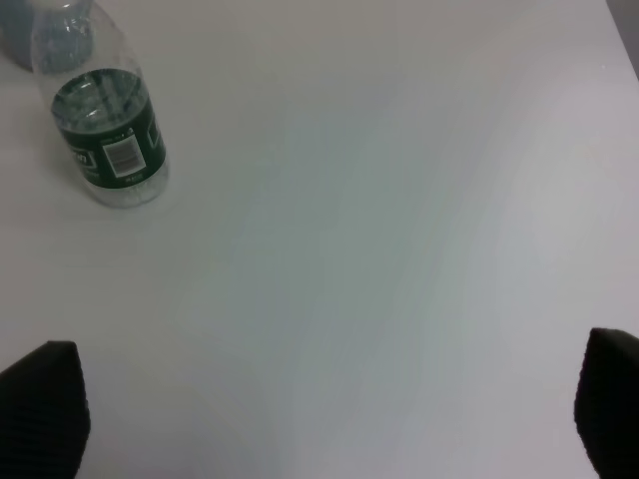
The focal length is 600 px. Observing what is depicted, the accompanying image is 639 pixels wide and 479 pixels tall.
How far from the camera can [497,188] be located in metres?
0.42

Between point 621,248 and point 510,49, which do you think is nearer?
point 621,248

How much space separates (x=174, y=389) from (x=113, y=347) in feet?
0.15

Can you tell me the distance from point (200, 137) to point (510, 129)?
23.0cm

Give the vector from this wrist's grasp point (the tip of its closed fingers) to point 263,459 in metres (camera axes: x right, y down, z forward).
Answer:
(-0.032, 0.080, 0.190)

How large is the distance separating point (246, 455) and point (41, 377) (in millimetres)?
227

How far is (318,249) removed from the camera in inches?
15.23

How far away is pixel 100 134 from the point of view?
1.128 feet

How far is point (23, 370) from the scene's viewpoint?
0.10 metres

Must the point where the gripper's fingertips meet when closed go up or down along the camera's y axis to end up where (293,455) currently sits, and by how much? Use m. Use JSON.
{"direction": "down", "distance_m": 0.078}

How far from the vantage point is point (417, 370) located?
33.9cm

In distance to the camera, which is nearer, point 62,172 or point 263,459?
point 263,459

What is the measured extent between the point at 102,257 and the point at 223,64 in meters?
0.20

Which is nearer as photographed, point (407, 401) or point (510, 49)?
point (407, 401)

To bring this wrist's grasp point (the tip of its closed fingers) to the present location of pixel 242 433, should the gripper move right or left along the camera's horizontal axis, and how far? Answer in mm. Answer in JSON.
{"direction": "left", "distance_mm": 44}

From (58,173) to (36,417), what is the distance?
358 millimetres

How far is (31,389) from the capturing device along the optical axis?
0.322ft

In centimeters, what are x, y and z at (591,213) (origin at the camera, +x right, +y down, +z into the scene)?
(18.3, -2.0, 40.6)

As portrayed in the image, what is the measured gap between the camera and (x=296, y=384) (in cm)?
33.3

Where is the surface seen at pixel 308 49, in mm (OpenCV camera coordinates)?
(-8, -162, 505)

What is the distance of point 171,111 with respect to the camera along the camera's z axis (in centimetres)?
45.9

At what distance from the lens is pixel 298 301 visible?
36.4 cm

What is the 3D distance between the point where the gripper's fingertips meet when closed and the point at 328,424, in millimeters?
211

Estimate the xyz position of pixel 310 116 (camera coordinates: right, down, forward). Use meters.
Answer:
(-0.005, -0.097, 0.458)

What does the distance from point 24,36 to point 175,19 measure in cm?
12.8
